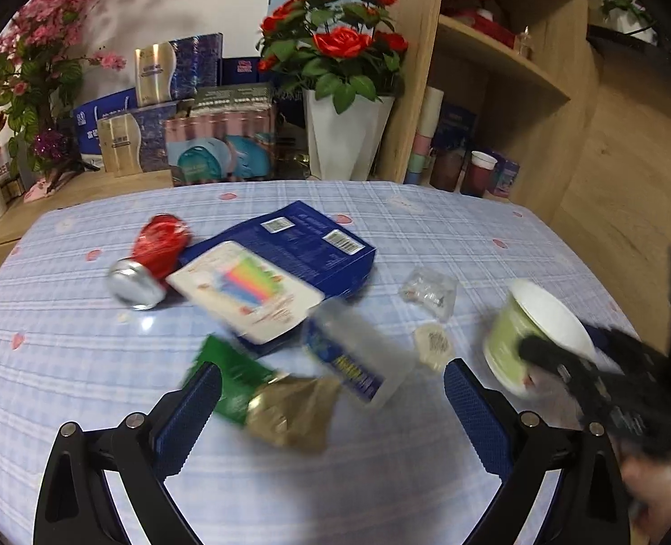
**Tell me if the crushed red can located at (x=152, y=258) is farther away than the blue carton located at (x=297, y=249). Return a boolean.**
false

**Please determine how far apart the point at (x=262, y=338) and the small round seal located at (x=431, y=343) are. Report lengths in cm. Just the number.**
14.9

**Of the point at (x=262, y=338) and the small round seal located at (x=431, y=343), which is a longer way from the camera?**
small round seal located at (x=431, y=343)

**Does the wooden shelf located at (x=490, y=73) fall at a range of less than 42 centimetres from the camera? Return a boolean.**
false

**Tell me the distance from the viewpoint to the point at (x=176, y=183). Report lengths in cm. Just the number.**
44.1

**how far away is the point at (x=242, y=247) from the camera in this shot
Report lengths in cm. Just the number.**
23.6

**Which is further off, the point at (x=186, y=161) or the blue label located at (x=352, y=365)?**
point at (x=186, y=161)

